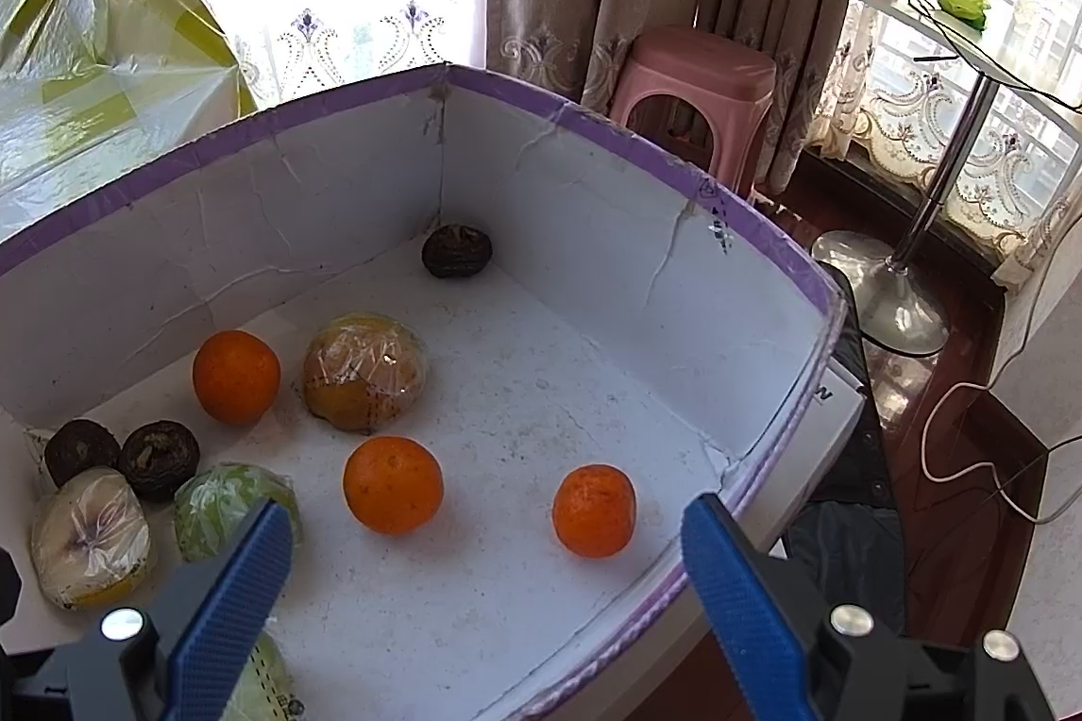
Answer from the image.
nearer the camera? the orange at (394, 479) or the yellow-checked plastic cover orange
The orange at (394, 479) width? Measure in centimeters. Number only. 4.0
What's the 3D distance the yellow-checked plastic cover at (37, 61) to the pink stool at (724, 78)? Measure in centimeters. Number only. 102.4
